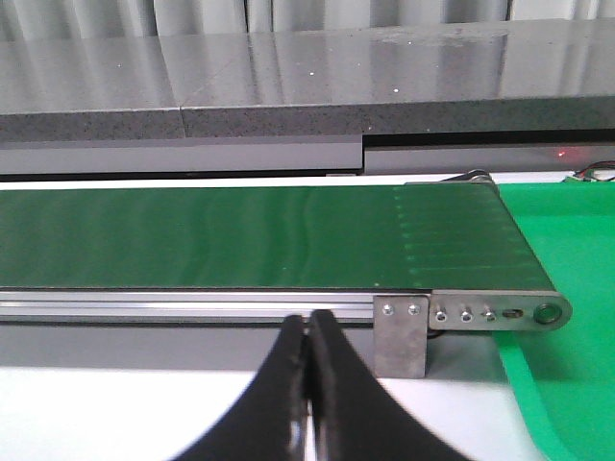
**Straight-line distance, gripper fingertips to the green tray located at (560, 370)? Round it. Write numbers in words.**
Twenty-seven centimetres.

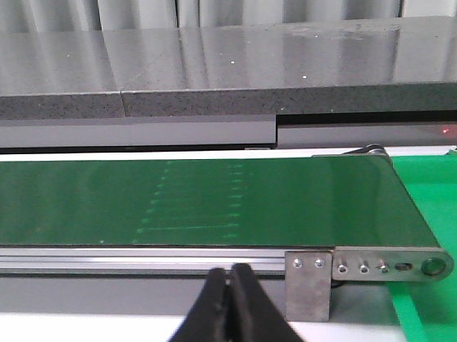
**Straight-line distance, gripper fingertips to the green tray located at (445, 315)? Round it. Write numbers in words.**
Twenty-seven centimetres.

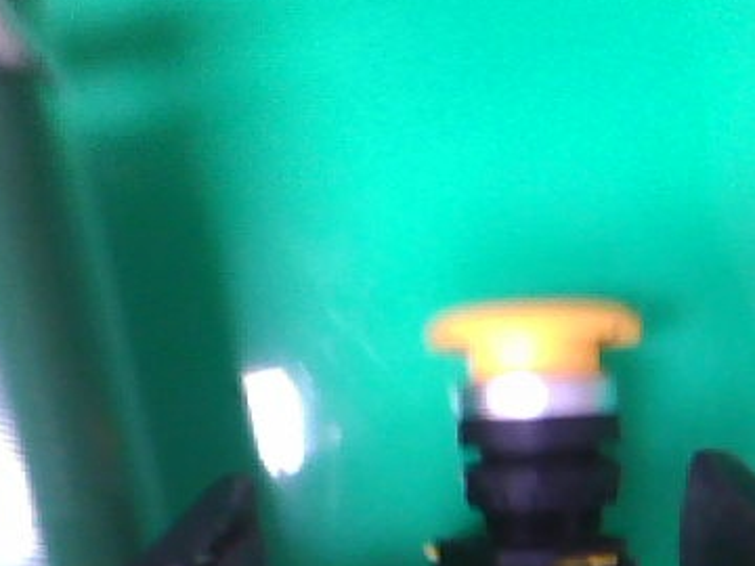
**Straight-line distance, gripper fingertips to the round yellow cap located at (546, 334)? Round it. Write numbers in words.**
Five centimetres.

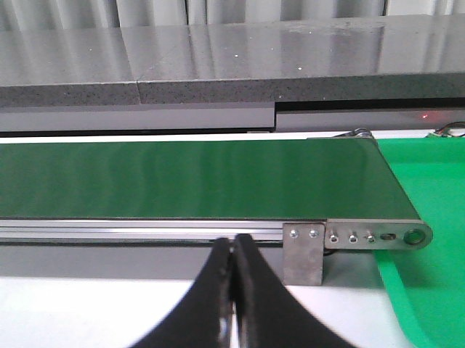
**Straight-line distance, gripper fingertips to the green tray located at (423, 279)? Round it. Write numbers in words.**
Twenty-seven centimetres.

